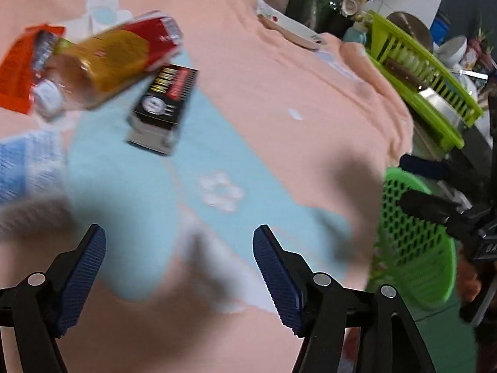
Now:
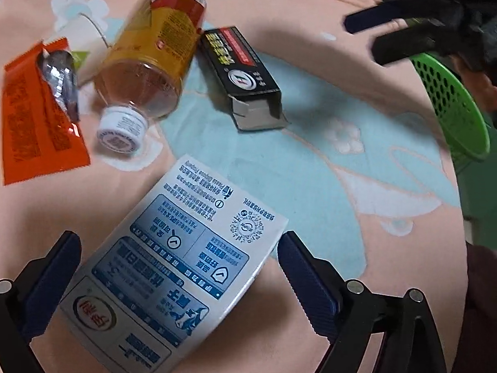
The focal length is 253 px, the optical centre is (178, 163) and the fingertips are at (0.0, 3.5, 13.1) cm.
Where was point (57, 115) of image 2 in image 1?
[28, 74]
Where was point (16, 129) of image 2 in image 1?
[4, 70]
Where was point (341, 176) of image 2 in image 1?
[184, 217]
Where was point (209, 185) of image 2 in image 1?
[47, 144]
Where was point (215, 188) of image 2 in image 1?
[48, 147]
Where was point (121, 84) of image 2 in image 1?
[66, 71]
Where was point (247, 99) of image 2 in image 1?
[145, 119]
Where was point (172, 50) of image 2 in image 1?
[108, 61]
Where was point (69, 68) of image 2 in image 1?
[54, 48]
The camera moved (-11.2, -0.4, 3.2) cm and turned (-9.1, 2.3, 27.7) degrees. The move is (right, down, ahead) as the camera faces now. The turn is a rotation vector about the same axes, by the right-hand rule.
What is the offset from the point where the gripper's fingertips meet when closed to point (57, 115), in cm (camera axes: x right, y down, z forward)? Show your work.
Match in image 1: (28, 74)
Lens distortion: too large to triangulate
Estimated depth: about 17.1 cm
Right of the camera: about -9.1 cm
Down from the camera: about -3.6 cm
From the fingertips = (right, down, depth) - fingertips = (-9.1, -3.6, 17.1) - (0.0, 3.5, 13.1) = (-9.1, -7.1, 4.0) cm
Is that point where the fingertips would close? no
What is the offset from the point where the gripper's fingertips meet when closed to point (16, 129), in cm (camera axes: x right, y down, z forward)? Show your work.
Match in image 1: (4, 70)
Lens distortion: too large to triangulate
Estimated depth: about 17.4 cm
Right of the camera: about -13.3 cm
Down from the camera: about -2.8 cm
From the fingertips = (right, down, depth) - fingertips = (-13.3, -2.8, 17.4) - (0.0, 3.5, 13.1) = (-13.3, -6.3, 4.3) cm
Is that point where the fingertips would close? no
